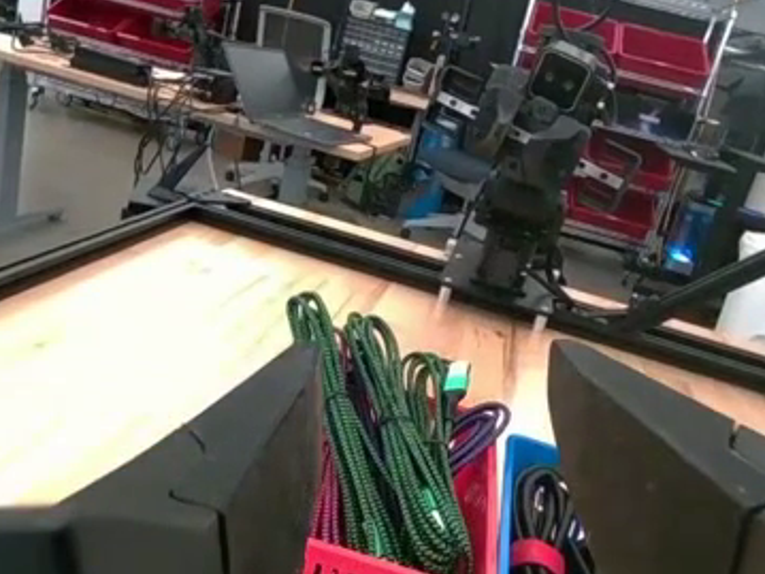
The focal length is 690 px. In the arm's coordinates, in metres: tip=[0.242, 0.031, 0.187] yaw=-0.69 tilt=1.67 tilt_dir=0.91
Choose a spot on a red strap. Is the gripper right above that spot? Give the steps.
Red strap: pixel (531, 551)
Where the gripper would land: below the picture
Gap right in the picture ~ 0.097 m
Gap up in the picture ~ 0.163 m
Picture right, in the arm's axes = (cos(yaw), sin(yaw)) = (cos(-0.69), sin(-0.69)) = (0.771, -0.637)
Picture up, in the arm's axes = (-sin(yaw), cos(yaw)) = (0.637, 0.771)
Move = gap right * picture right + gap up * picture up = 0.097 * (0.771, -0.637) + 0.163 * (0.637, 0.771) = (0.179, 0.064) m
Goal = tip + move = (0.242, 0.031) + (0.179, 0.064) = (0.421, 0.095) m
Distance to move = sqrt(0.179**2 + 0.064**2) = 0.190 m
Lined up (within 0.02 m)? 0.190 >= 0.02, so no
